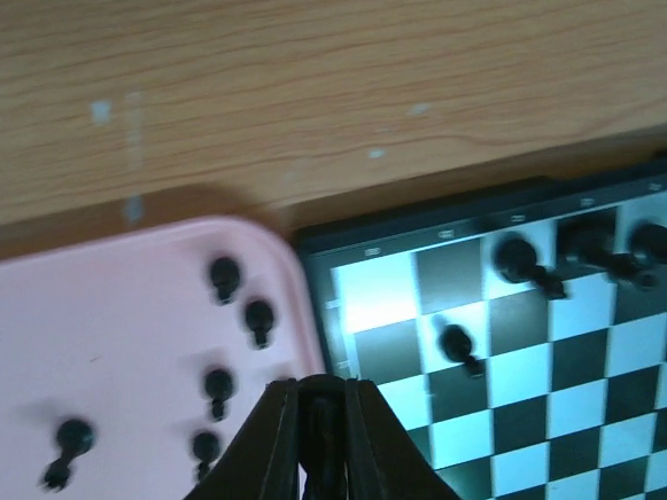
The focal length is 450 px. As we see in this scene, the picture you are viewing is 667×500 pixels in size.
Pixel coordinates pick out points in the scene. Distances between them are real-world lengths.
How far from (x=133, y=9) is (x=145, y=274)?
0.326 feet

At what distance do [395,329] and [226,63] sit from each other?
0.421 ft

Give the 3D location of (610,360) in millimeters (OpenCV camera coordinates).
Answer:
(139, 56, 228)

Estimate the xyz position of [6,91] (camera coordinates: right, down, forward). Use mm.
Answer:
(-115, -56, 153)

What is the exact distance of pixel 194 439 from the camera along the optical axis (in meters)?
0.217

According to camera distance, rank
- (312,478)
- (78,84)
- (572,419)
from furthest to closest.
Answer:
1. (572,419)
2. (78,84)
3. (312,478)

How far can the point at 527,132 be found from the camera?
0.194 m

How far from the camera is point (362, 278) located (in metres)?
0.187

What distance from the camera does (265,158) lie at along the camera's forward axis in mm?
178

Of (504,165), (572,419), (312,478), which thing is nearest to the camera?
(312,478)

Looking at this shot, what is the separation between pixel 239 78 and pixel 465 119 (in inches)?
3.65

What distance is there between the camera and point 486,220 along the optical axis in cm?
18.7

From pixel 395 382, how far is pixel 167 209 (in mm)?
127

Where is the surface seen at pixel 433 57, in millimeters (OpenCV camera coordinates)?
(39, -75, 175)

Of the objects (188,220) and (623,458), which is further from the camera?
(623,458)

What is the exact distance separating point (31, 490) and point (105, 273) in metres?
0.123

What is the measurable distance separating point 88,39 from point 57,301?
10.3 cm

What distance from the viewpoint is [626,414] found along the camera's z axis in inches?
9.65

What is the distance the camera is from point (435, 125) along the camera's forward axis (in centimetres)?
18.5

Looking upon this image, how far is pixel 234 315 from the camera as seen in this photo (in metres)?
0.198

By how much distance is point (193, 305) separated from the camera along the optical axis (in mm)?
193

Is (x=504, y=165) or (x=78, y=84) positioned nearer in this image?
(x=78, y=84)

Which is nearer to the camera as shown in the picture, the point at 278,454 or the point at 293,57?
the point at 278,454
